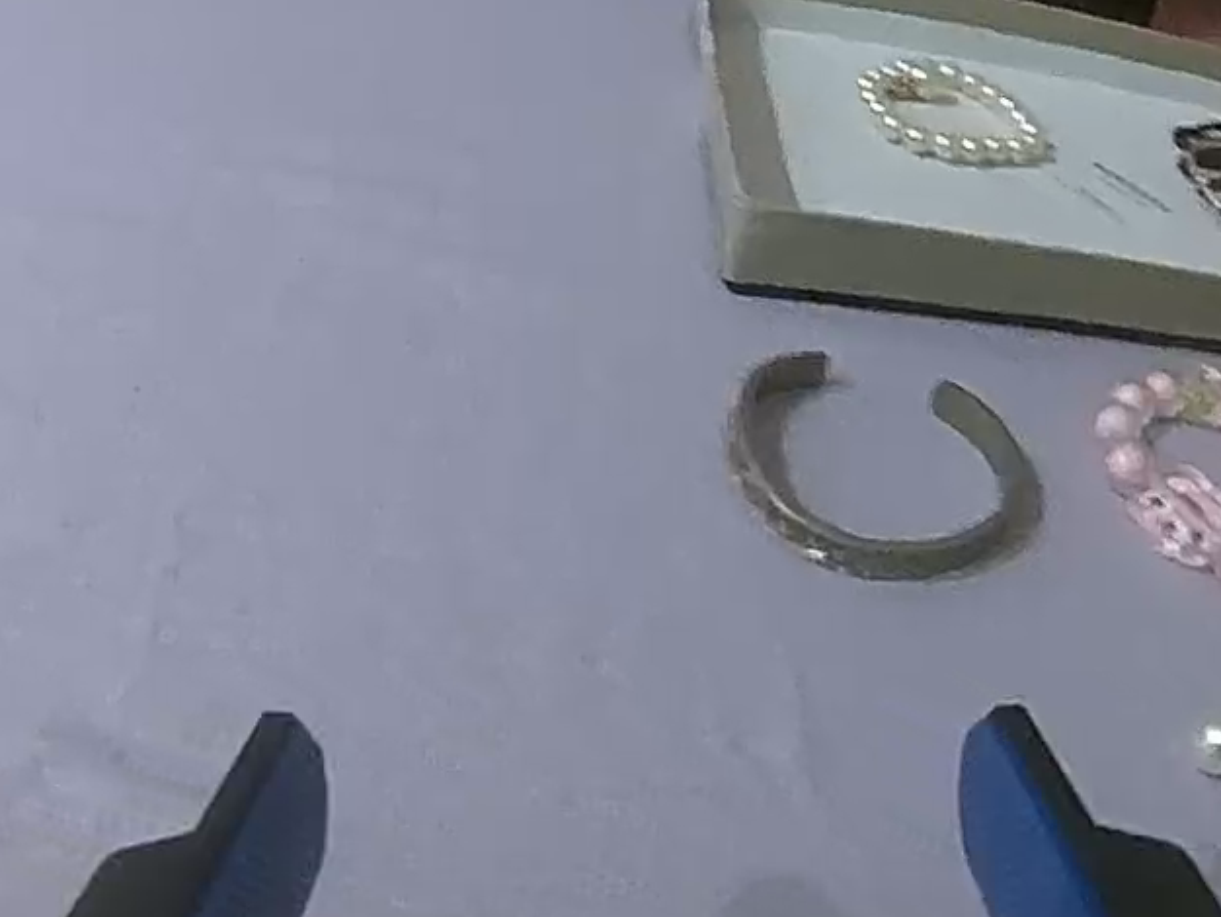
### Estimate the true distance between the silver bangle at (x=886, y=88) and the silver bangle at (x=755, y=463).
Somewhere around 21.7cm.

